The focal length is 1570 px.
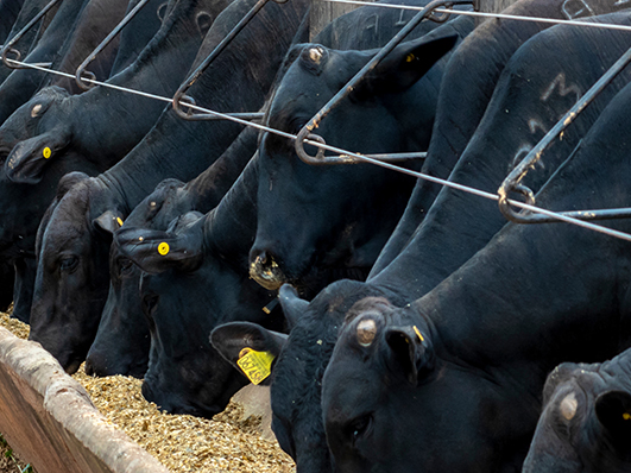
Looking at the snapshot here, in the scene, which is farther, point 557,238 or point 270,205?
point 270,205

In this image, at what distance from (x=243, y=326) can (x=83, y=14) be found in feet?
13.6

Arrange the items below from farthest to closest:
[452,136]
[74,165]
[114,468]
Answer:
[74,165] → [452,136] → [114,468]

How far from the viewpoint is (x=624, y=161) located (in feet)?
12.9

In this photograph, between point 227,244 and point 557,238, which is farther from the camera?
point 227,244

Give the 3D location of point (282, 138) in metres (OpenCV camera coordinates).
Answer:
(-0.11, -0.33, 5.30)

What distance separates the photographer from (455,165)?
4.62 meters

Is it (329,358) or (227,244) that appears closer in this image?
(329,358)

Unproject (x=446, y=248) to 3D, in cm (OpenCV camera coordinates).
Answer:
(36, 3, 437)

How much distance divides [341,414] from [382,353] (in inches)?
7.3

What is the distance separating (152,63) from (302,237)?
2.18 metres

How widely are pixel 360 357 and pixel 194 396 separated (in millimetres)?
1858

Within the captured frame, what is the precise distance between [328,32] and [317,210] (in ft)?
2.98

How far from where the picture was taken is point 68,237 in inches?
250

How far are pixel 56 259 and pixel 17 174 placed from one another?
745mm

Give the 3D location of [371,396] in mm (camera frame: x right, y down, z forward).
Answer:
(138, 399, 3943)

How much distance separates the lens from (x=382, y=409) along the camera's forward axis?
13.0ft

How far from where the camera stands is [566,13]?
16.4 ft

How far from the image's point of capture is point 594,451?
3.10 meters

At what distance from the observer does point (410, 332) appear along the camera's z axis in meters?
3.83

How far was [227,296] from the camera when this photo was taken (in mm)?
5589

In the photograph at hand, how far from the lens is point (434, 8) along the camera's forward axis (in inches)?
203

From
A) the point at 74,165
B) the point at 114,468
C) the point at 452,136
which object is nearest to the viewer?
the point at 114,468
